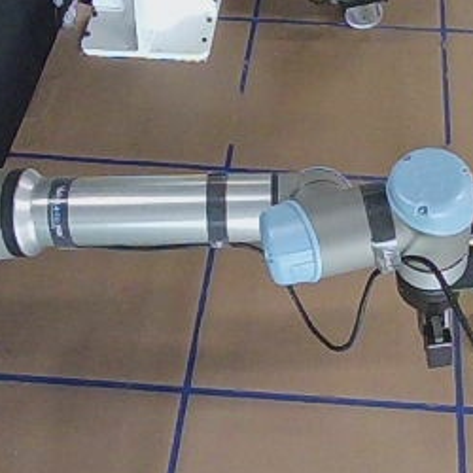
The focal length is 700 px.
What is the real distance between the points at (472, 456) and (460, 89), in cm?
69.7
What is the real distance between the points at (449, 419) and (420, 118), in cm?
56.6
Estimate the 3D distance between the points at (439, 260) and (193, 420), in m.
0.523
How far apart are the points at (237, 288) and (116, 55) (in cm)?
58.7
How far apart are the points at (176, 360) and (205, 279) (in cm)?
14.0
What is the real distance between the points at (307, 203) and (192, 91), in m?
0.798
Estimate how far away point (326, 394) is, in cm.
101.6
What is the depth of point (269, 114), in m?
1.325
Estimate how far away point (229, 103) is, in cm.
134.6
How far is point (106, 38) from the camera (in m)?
1.421
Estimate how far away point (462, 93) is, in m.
1.359
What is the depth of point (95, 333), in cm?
107.0
